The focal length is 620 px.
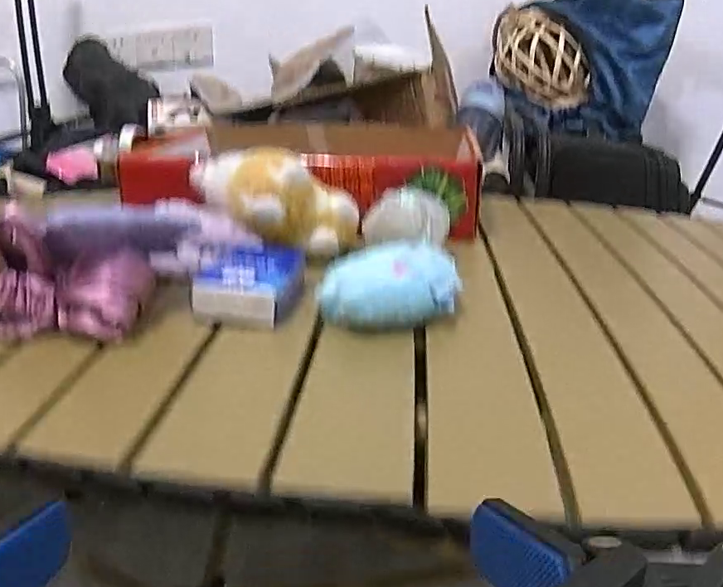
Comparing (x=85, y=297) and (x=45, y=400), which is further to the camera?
(x=85, y=297)

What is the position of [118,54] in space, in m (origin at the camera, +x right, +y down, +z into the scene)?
(-0.521, -0.548, 1.227)

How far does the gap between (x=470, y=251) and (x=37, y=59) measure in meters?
0.98

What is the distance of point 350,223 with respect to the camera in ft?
1.51

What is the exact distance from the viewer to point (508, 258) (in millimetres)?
494

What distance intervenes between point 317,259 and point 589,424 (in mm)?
264

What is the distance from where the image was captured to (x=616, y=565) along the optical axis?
80mm

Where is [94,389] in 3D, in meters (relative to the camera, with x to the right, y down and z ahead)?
(-0.134, 0.047, 0.288)

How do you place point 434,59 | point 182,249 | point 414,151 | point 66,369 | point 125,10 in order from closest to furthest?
point 66,369 < point 182,249 < point 414,151 < point 434,59 < point 125,10

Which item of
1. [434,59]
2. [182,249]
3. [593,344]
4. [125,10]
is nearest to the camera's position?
[593,344]

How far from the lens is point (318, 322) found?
1.233ft

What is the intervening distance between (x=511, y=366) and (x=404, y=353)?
5.9cm

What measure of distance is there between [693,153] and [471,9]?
579 millimetres

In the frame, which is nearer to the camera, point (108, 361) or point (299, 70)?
point (108, 361)

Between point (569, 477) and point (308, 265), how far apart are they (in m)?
0.28

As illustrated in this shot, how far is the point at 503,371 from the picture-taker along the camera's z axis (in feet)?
1.04

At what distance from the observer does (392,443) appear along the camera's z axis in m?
0.25

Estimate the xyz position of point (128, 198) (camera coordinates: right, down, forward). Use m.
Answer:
(-0.216, -0.093, 0.549)

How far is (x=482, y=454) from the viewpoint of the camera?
248 millimetres

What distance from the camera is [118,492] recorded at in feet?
0.74

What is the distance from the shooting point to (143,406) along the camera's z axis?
0.27 m

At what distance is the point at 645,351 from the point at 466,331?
11.2 centimetres

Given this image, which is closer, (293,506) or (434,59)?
(293,506)
